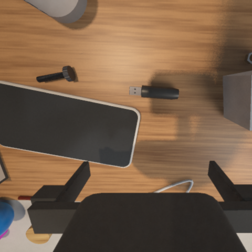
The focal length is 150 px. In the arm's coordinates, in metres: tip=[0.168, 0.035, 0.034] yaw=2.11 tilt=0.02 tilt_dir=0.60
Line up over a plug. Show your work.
Plug: at (155, 92)
Spot straight below the gripper: (148, 144)
Gap right in the image ≈ 0.006 m
Gap up in the image ≈ 0.061 m
Image right, in the arm's axes = (cos(yaw), sin(yaw)) = (cos(2.11), sin(2.11)) = (-0.513, 0.858)
Image up, in the arm's axes = (-sin(yaw), cos(yaw)) = (-0.858, -0.513)
Move = gap right · image right + gap up · image up = 0.006 · (-0.513, 0.858) + 0.061 · (-0.858, -0.513) = (-0.055, -0.026) m
New position = tip + move = (0.168, 0.035) + (-0.055, -0.026) = (0.113, 0.009) m
Distance to move = √((-0.055)² + (-0.026)²) = 0.061 m
Lined up before moving (within 0.02 m)? 0.061 ≥ 0.02, so no
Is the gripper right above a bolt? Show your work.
Bolt: at (65, 74)
Spot straight below the gripper: (148, 144)
Gap right in the image ≈ -0.077 m
Gap up in the image ≈ 0.078 m
Image right, in the arm's axes = (cos(yaw), sin(yaw)) = (cos(2.11), sin(2.11)) = (-0.513, 0.858)
Image up, in the arm's axes = (-sin(yaw), cos(yaw)) = (-0.858, -0.513)
Move = gap right · image right + gap up · image up = -0.077 · (-0.513, 0.858) + 0.078 · (-0.858, -0.513) = (-0.027, -0.106) m
New position = tip + move = (0.168, 0.035) + (-0.027, -0.106) = (0.141, -0.071) m
Distance to move = √((-0.027)² + (-0.106)²) = 0.109 m
Lined up (within 0.02 m)? 0.109 ≥ 0.02, so no
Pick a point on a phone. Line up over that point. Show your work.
Phone: at (63, 124)
Spot straight below the gripper: (148, 144)
Gap right in the image ≈ -0.091 m
Gap up in the image ≈ 0.028 m
Image right, in the arm's axes = (cos(yaw), sin(yaw)) = (cos(2.11), sin(2.11)) = (-0.513, 0.858)
Image up, in the arm's axes = (-sin(yaw), cos(yaw)) = (-0.858, -0.513)
Move = gap right · image right + gap up · image up = -0.091 · (-0.513, 0.858) + 0.028 · (-0.858, -0.513) = (0.023, -0.092) m
New position = tip + move = (0.168, 0.035) + (0.023, -0.092) = (0.191, -0.057) m
Distance to move = √(0.023² + (-0.092)²) = 0.095 m
Lined up before moving (within 0.02 m)? 0.095 ≥ 0.02, so no
